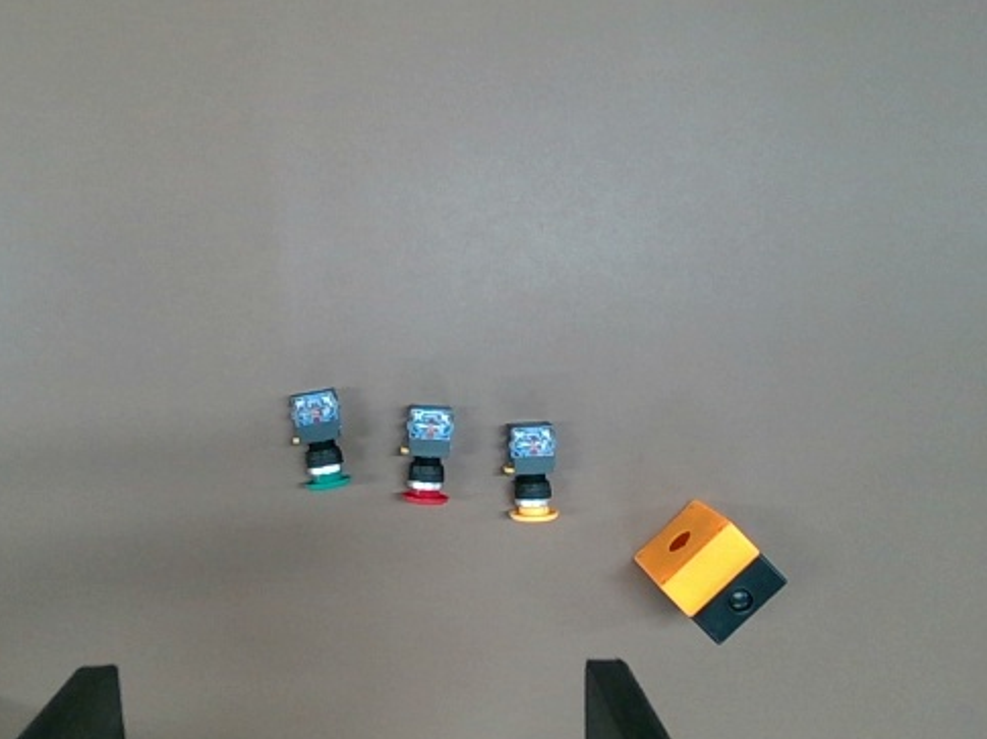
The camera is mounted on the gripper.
Question: For my lab report, what is the width of the orange block? A rough figure will do.
Answer: ~7 centimetres

